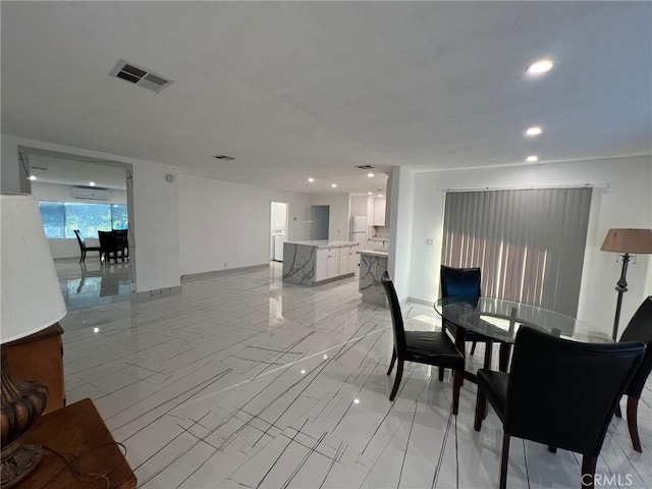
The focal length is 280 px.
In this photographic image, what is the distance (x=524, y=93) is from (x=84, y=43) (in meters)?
2.74

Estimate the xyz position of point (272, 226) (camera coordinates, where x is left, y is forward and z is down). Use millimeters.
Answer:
(1985, 10500, -662)

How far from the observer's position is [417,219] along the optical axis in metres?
5.09

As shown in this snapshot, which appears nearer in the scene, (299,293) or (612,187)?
(612,187)

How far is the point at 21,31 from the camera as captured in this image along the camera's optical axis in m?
1.47

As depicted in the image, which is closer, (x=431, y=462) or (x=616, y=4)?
(x=616, y=4)

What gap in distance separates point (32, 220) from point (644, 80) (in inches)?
121

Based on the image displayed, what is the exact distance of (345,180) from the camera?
646cm

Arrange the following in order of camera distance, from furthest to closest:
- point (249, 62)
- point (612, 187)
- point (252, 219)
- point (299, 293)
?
1. point (252, 219)
2. point (299, 293)
3. point (612, 187)
4. point (249, 62)

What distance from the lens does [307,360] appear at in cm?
295

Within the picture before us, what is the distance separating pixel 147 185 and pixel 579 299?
673 cm

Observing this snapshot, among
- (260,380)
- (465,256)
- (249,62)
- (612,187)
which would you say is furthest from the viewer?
(465,256)

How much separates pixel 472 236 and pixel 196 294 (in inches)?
194

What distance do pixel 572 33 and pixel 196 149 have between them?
3901mm

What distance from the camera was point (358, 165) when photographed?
4629mm

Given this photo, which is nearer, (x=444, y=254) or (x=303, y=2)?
(x=303, y=2)

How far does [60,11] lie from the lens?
1.33m

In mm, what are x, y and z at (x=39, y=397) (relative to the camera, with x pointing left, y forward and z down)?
(850, 839, 455)

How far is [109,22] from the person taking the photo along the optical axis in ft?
4.58

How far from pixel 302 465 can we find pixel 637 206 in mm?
4593

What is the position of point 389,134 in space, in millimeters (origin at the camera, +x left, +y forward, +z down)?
(-668, 2969, -1149)

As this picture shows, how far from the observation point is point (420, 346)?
233 cm

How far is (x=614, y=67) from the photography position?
162 centimetres
